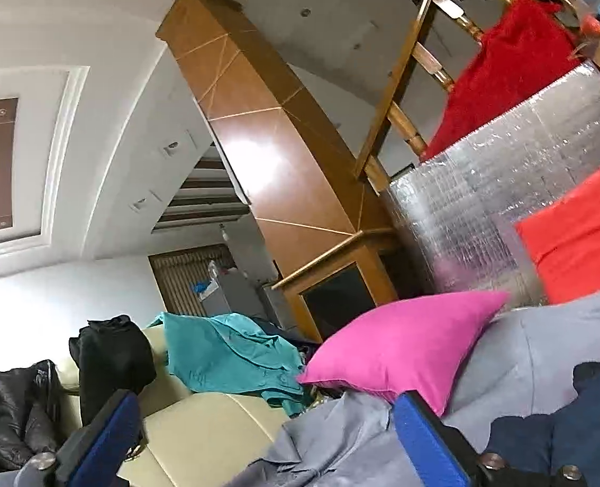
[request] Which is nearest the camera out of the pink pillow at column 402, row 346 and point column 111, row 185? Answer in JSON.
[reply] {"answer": "pink pillow at column 402, row 346"}
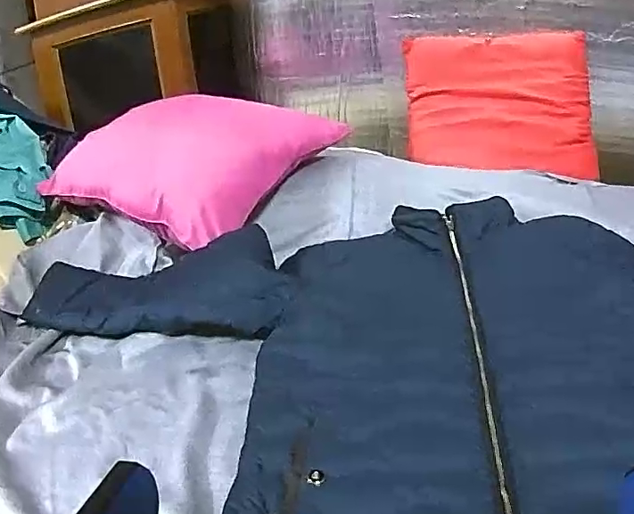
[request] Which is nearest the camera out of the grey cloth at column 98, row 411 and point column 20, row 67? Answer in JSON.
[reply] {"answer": "grey cloth at column 98, row 411"}
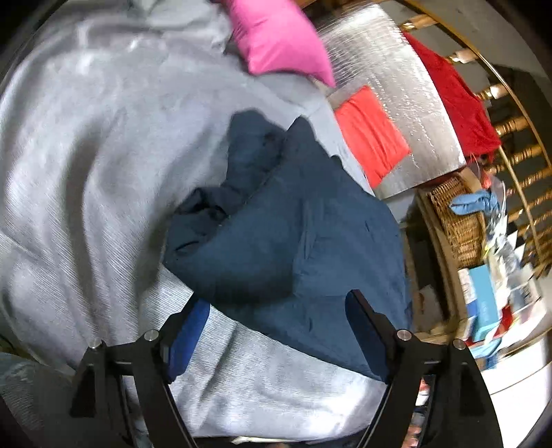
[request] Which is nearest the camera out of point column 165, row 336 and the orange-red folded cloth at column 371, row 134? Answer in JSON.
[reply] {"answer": "point column 165, row 336"}
